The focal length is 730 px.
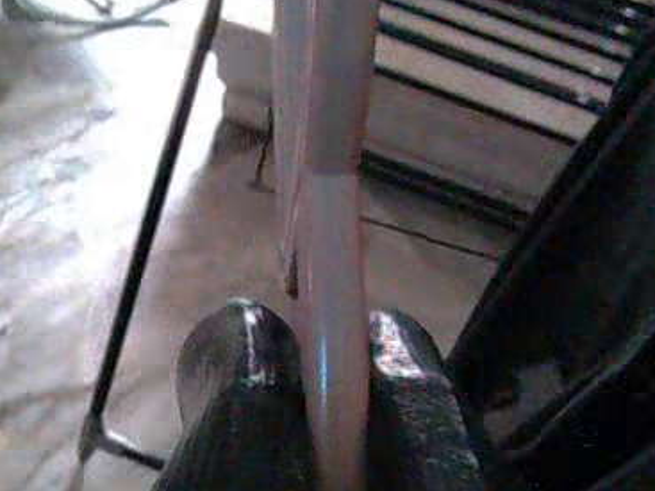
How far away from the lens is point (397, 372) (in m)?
0.070

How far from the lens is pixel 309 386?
0.068 metres

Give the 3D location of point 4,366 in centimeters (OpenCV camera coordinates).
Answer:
(-38.8, 14.6, 82.5)

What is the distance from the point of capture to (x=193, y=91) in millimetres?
652

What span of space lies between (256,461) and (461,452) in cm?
1.7

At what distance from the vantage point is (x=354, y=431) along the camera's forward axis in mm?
66

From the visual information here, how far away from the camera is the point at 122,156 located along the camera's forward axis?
1178 mm

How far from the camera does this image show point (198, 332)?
0.281ft

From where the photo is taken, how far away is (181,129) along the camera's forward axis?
66.0 centimetres

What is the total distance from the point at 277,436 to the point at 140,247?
654 millimetres

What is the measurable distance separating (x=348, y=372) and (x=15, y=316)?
90.8cm

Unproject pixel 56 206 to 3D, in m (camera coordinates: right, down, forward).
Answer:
(-0.404, -0.058, 1.048)

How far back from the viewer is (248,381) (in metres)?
0.067

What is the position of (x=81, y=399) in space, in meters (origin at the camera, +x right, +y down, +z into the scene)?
(-0.293, 0.183, 0.825)

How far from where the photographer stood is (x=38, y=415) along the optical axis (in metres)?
0.794
